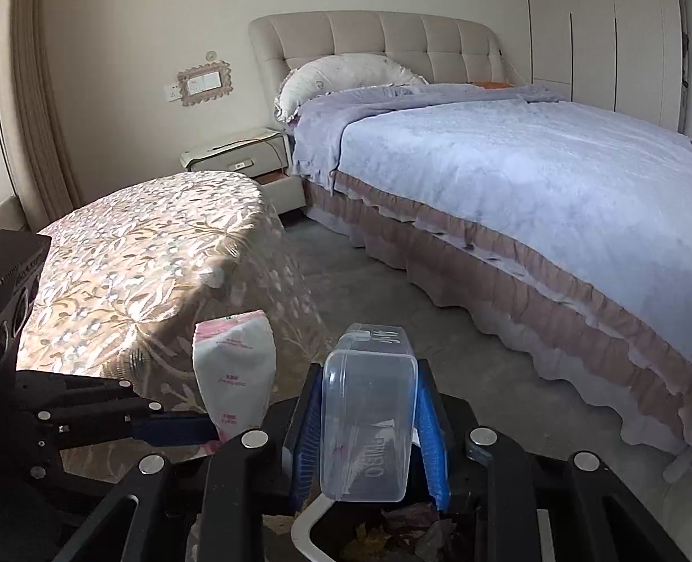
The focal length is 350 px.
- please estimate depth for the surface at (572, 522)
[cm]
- 4.6cm
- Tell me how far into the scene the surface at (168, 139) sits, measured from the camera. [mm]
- 1481mm
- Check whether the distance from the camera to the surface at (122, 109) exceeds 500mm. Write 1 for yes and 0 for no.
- 1
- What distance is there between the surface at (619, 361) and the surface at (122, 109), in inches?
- 80.6in
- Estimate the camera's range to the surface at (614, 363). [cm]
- 50.4cm
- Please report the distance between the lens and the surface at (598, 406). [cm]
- 60.7cm
